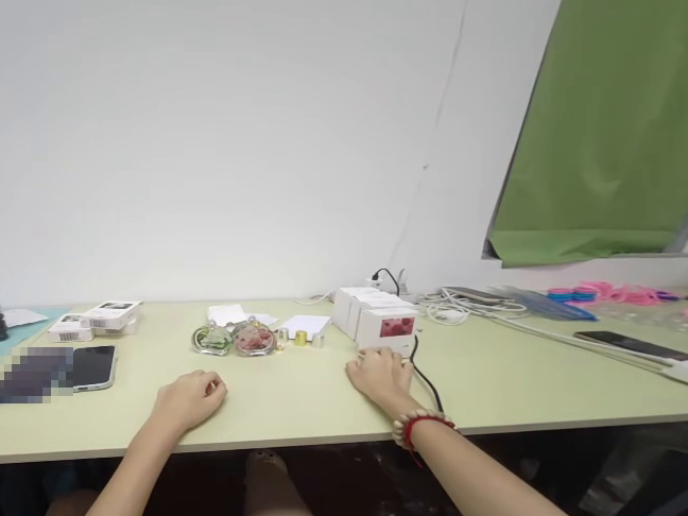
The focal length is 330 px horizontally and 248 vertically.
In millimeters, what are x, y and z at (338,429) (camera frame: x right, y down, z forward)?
(-1, 259, 379)

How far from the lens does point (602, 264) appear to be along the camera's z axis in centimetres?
132.9

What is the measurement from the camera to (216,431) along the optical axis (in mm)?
322

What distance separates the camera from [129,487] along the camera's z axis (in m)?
0.215

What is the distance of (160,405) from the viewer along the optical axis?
1.029 ft

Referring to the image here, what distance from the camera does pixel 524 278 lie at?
117.3 cm

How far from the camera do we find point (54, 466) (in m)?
0.372

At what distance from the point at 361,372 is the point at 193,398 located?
0.250m

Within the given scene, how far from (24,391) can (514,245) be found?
4.188 feet

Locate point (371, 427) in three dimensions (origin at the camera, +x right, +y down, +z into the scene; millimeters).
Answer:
(34, 261, 400)

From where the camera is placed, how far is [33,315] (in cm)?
54.9

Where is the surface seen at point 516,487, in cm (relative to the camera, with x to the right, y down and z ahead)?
(11.7, 21.6, 27.4)

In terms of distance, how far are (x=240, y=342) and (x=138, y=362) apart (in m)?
0.175

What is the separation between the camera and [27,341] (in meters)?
0.430

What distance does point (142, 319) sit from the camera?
0.627 metres

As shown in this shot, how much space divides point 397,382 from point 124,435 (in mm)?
356
